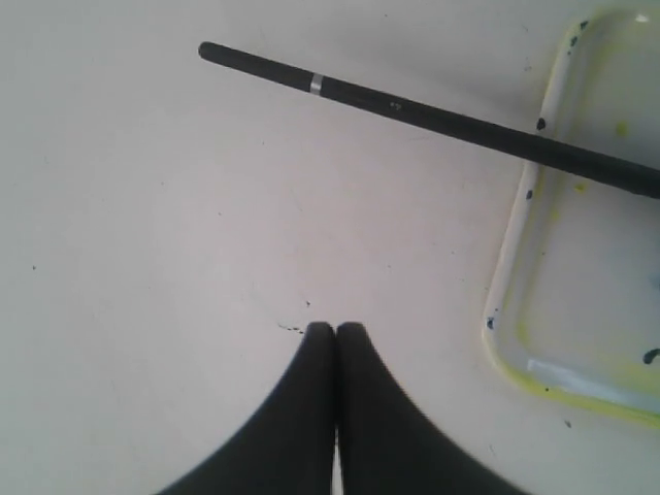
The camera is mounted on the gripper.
How far ahead of the fingertips is the white tray near (571, 319), measured along the gripper's pointing direction, in mm? Approximately 125 millimetres.
Looking at the image, how far left or right of the fingertips is the white tray near (571, 319), in mm? I'd say 122 millimetres right.
